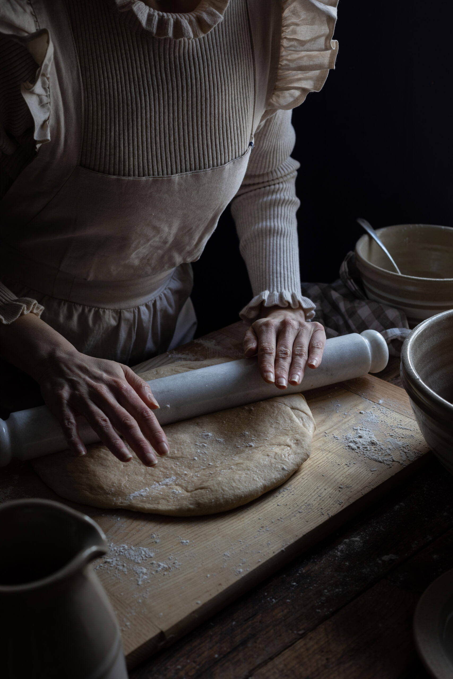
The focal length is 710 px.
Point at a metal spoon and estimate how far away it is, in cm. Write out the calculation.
Pixel: (377, 239)
Edge pixels: (359, 216), (402, 274)
Size in the image = √((402 − 359)² + (274 − 216)²) = 72 px
Actual size ≈ 11.3 cm
Depth = focal length × actual size / size in the image = 710 × 11.3 / 72 = 111.4 cm
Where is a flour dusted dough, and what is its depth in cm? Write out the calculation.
Pixel: (193, 460)
Edge pixels: (50, 487), (313, 432)
Size in the image = √((313 − 50)² + (487 − 432)²) = 269 px
Actual size ≈ 30.1 cm
Depth = focal length × actual size / size in the image = 710 × 30.1 / 269 = 79.4 cm
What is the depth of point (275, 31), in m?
0.849
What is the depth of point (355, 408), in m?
0.898
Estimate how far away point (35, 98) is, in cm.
70.1
